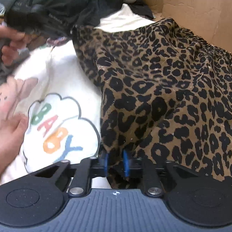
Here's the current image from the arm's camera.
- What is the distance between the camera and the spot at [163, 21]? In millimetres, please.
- 324 mm
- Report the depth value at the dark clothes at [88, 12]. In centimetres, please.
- 41.0 cm
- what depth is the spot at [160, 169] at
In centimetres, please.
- 8.2 cm
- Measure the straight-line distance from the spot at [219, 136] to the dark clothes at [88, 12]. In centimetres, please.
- 58.8 cm
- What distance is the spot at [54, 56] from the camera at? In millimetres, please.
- 352 mm
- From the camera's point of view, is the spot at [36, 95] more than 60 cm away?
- no
